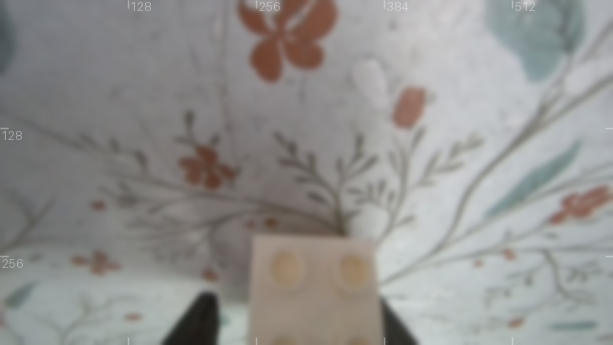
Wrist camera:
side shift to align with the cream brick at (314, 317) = 0.4 centimeters right
